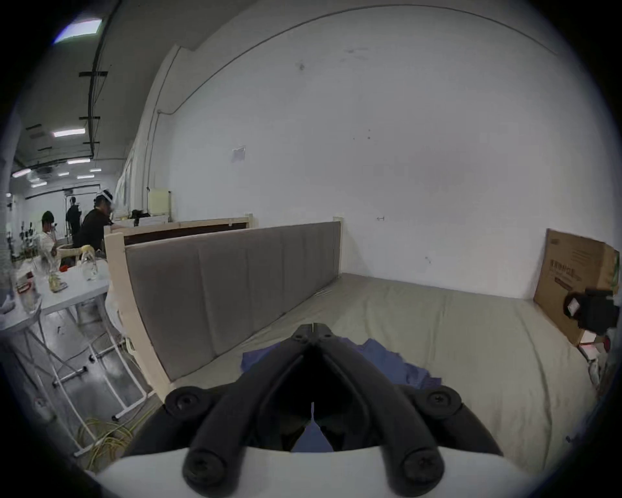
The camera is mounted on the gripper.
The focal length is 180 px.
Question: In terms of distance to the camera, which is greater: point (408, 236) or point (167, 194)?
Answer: point (167, 194)

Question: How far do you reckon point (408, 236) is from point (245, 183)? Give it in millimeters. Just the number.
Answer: 1477

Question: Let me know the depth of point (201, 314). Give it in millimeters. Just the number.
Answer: 397

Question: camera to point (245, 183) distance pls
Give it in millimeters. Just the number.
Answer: 1635

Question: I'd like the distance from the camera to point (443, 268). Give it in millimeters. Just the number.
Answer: 958

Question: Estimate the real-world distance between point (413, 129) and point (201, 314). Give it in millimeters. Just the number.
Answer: 1398

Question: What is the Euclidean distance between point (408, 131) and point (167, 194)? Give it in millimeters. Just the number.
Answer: 3574

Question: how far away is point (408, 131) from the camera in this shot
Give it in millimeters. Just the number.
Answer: 911

